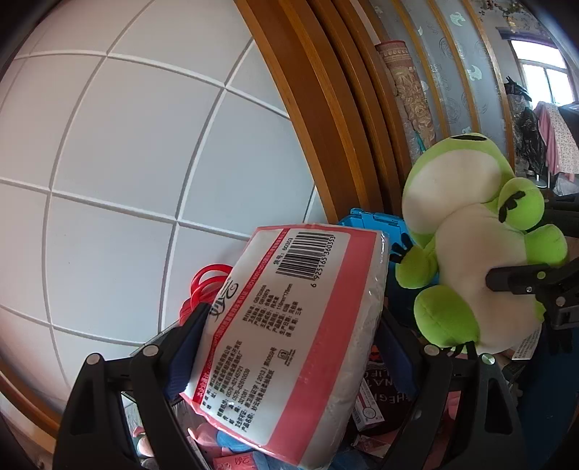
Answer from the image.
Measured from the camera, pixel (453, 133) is 913 mm away.
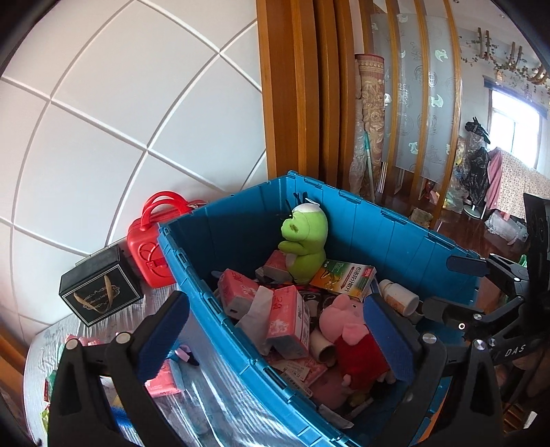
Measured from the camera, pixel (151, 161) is 574 mm away.
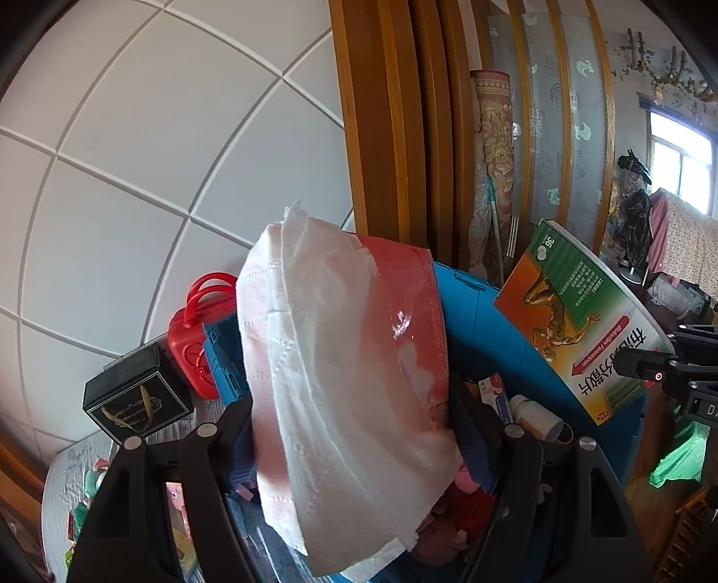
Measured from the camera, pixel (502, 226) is 1093 mm away.
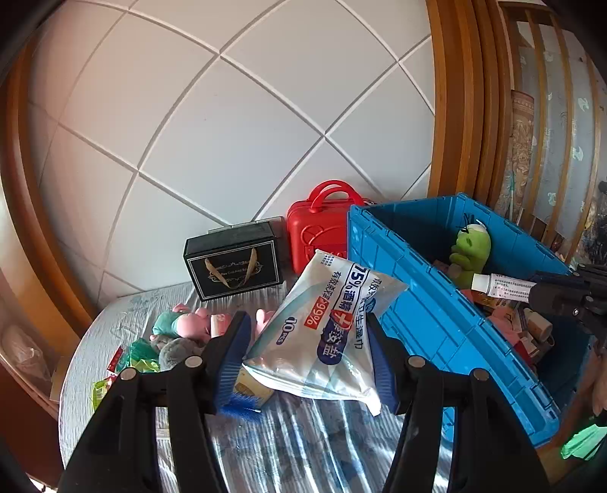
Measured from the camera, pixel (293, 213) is 673 mm away.
